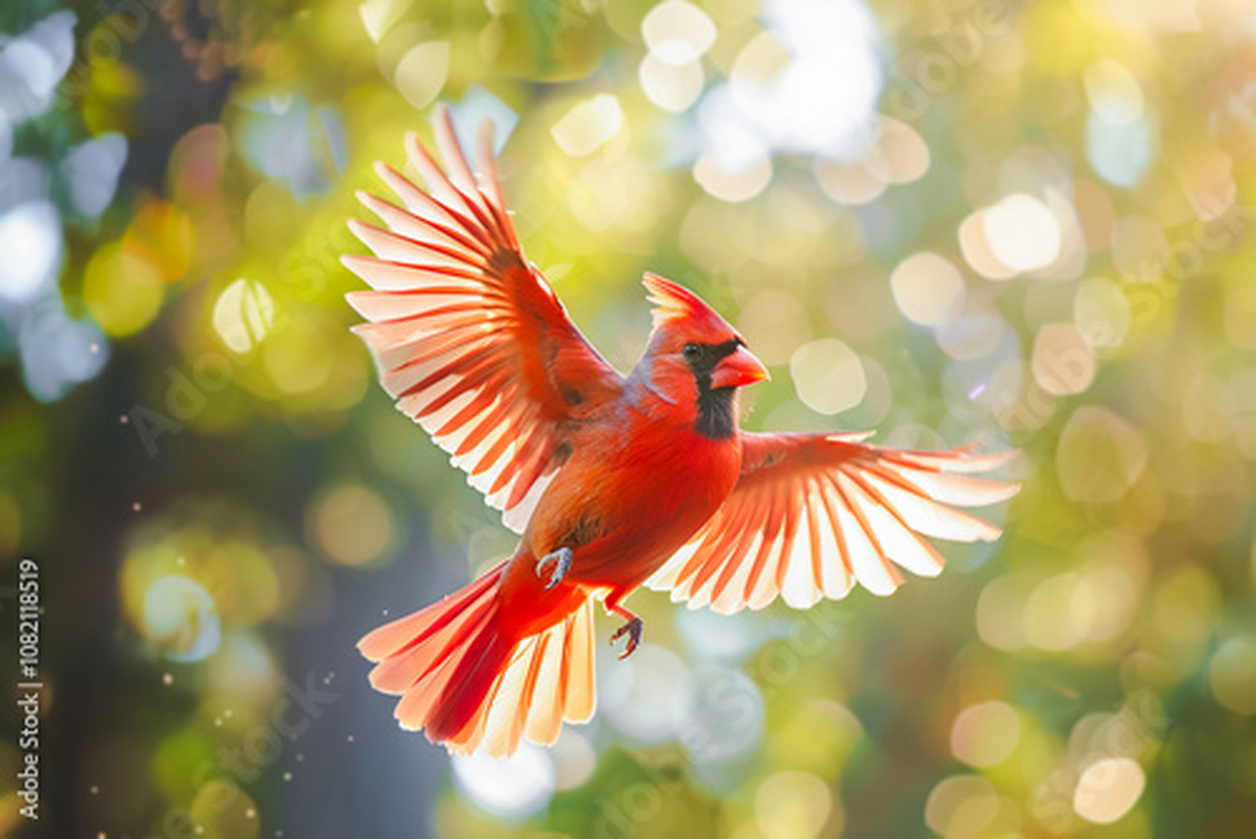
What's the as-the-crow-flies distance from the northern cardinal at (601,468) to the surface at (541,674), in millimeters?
91
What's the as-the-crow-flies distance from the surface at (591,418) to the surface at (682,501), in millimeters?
44
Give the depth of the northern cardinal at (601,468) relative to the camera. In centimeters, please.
54.2
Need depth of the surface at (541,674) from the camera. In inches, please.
23.5
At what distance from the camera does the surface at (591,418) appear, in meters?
0.558
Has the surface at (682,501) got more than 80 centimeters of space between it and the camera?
No.
